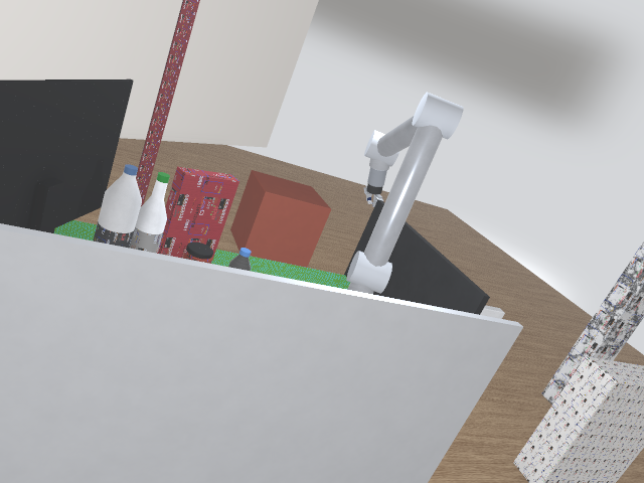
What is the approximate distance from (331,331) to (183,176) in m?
0.663

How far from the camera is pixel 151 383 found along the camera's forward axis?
951 mm

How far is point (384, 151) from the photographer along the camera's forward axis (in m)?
1.756

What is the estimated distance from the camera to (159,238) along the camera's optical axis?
51.97 inches

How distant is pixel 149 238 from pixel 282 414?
554 millimetres

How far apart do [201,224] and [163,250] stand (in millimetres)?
135

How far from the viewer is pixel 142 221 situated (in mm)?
1278

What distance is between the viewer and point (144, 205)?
1283 millimetres

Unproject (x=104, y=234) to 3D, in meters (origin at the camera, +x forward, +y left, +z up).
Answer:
(1.216, 0.526, 0.016)

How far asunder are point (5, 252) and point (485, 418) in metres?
2.505

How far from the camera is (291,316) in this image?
987mm

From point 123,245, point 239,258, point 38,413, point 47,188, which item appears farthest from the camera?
point 239,258

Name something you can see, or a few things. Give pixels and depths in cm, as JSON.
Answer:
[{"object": "monitor", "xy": [26, 149], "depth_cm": 93.2}, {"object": "box", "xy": [196, 209], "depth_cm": 149.6}]

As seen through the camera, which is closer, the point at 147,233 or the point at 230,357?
the point at 230,357

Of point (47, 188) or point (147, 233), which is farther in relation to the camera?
point (147, 233)

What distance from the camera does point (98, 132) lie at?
1.161 m

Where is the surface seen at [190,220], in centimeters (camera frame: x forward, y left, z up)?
(150.2, 38.9, 6.1)

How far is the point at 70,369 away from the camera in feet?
2.891
